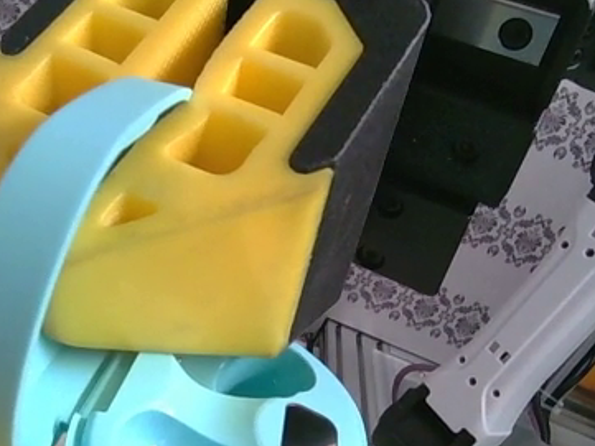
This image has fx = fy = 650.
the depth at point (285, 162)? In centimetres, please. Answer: 9 cm
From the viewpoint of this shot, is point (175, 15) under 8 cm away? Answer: no
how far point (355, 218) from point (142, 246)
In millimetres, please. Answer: 45 mm
